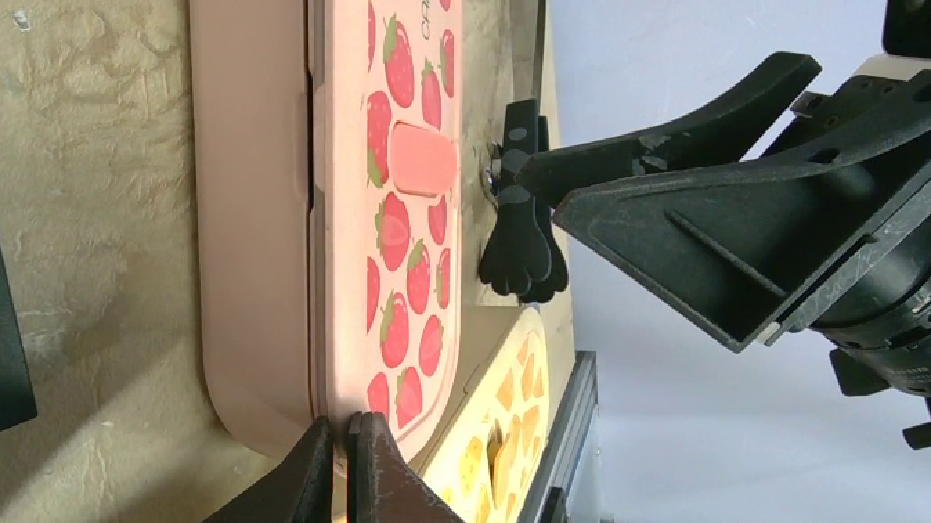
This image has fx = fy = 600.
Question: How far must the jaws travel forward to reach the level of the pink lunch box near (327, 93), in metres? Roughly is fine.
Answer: 0.05 metres.

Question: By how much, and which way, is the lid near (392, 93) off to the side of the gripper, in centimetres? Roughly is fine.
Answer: Right 1 centimetre.

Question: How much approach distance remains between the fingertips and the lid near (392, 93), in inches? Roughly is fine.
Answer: 3 inches.

